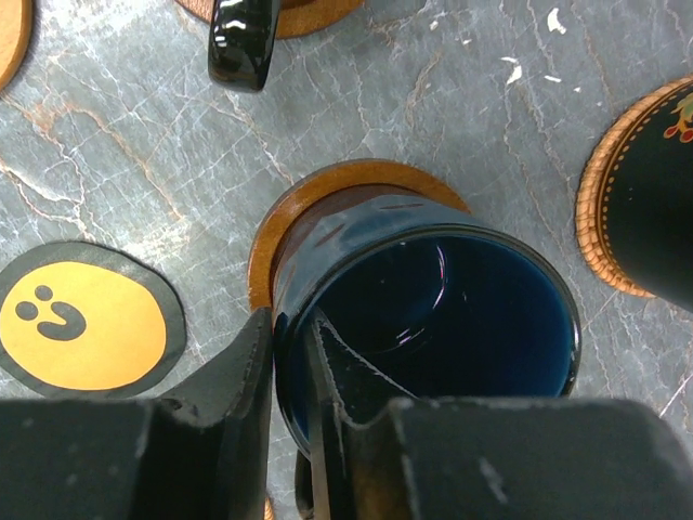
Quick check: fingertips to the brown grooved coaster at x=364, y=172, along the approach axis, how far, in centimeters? 7.2 centimeters
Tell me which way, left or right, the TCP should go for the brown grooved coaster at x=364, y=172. Right
